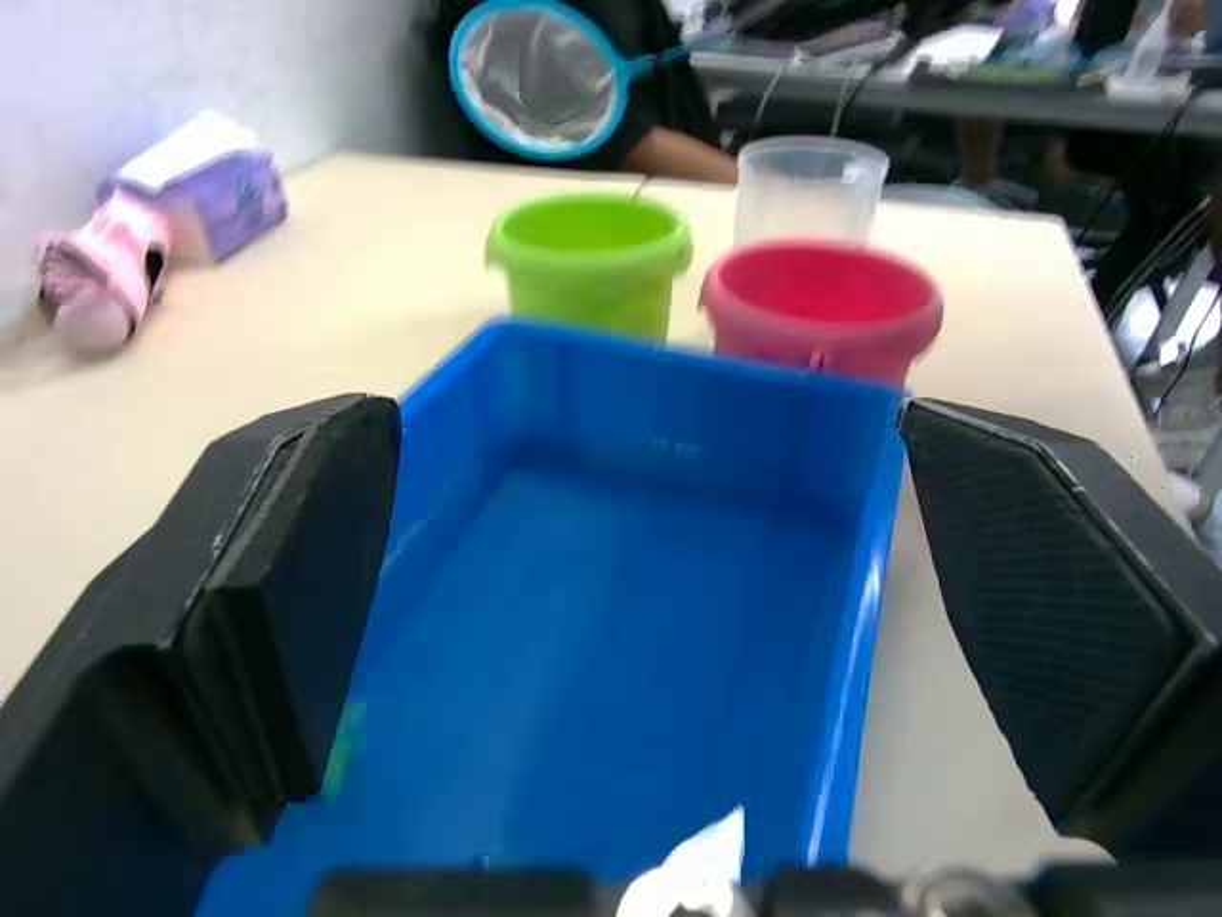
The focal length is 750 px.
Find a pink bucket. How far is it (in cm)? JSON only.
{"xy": [829, 306], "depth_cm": 40.1}
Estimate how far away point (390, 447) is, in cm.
9.5
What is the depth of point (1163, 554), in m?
0.060
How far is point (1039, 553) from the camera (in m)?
0.070
